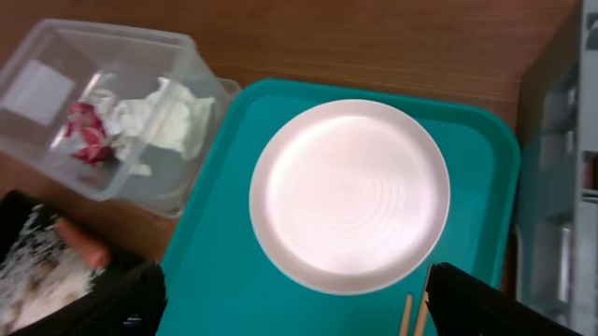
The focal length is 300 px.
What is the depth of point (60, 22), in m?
0.424
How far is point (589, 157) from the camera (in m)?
0.165
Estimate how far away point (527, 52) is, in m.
0.293
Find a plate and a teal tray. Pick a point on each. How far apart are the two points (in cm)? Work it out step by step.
Plate: pixel (349, 189), depth ≈ 29.7 cm
Teal tray: pixel (234, 297), depth ≈ 30.2 cm
Offset across the image ≈ 15.8 cm
Depth offset = 30.2 − 29.7 = 0.5 cm
Total distance = √(offset across the image² + depth offset²) = √(15.8² + 0.5²) = 15.8 cm
